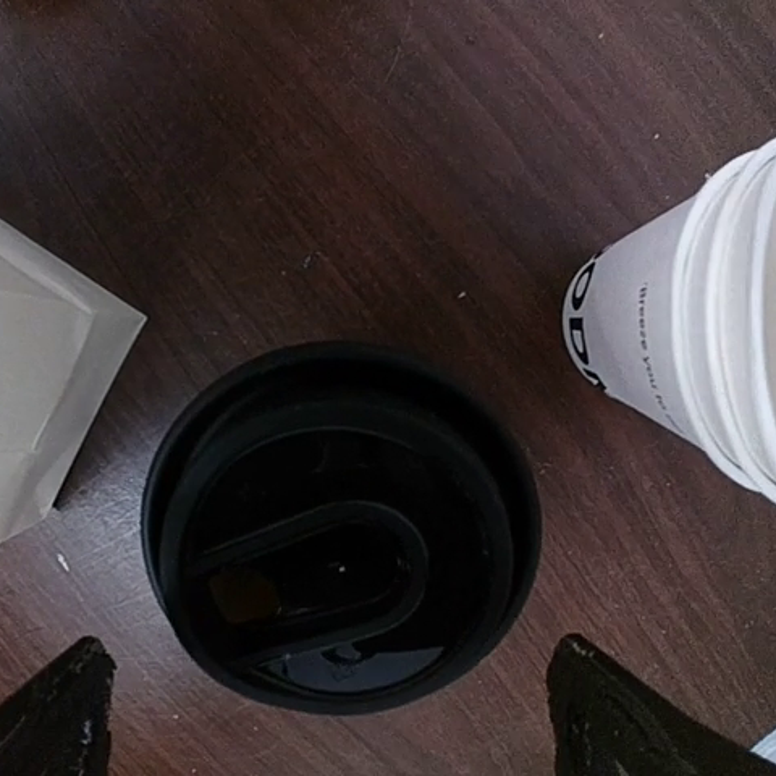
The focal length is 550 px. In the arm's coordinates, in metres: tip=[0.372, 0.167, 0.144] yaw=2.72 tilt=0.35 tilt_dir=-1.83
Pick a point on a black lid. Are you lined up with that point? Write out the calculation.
Black lid: at (340, 521)
Going straight down, the gripper lands at: (333, 651)
Offset right in the image: about 0.002 m
Offset up in the image: about 0.028 m
Image right, in the arm's axes = (cos(yaw), sin(yaw)) = (cos(2.72), sin(2.72)) = (-0.912, 0.409)
Image up, in the arm's axes = (-sin(yaw), cos(yaw)) = (-0.409, -0.912)
Move = offset right * image right + offset up * image up = 0.002 * (-0.912, 0.409) + 0.028 * (-0.409, -0.912) = (-0.013, -0.025) m
Target = tip + move = (0.372, 0.167) + (-0.013, -0.025) = (0.359, 0.142) m
Length of the move = sqrt((-0.013)^2 + (-0.025)^2) = 0.028 m
Lined up (within 0.02 m)? 0.028 >= 0.02, so no
